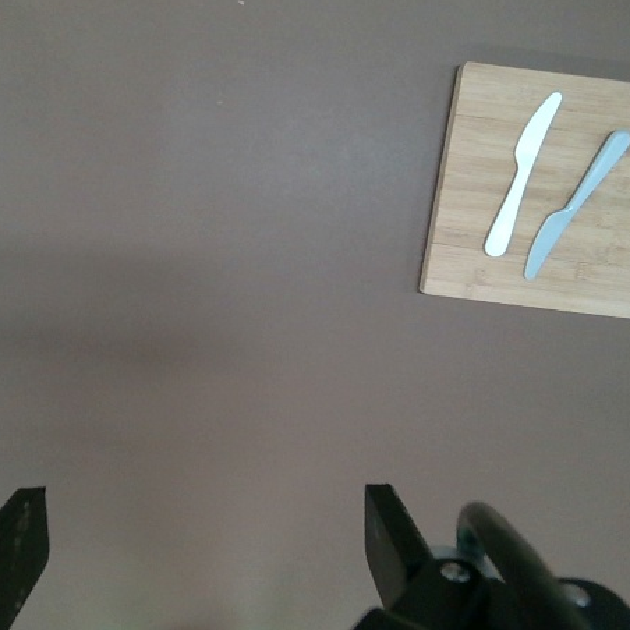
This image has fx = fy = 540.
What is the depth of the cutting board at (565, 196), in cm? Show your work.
Real span ≈ 24.1 cm
Edges: (551, 308), (580, 77)
Span in pixels = √((580 − 551)² + (308 − 77)²) = 233 px
Depth = focal length × real span ÷ span in pixels = 540 × 24.1 ÷ 233 = 55.9 cm
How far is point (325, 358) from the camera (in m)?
0.607
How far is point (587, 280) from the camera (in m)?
0.583
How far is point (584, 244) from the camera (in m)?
0.576
